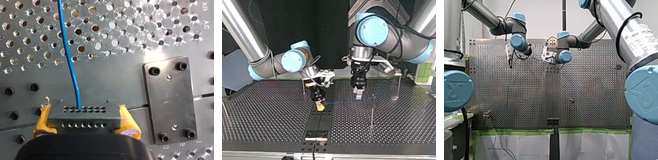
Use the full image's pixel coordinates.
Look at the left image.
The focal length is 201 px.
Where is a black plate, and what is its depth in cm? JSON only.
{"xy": [170, 100], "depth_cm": 23.4}
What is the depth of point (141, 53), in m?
0.232
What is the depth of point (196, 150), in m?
0.246
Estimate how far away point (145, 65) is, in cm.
23.1
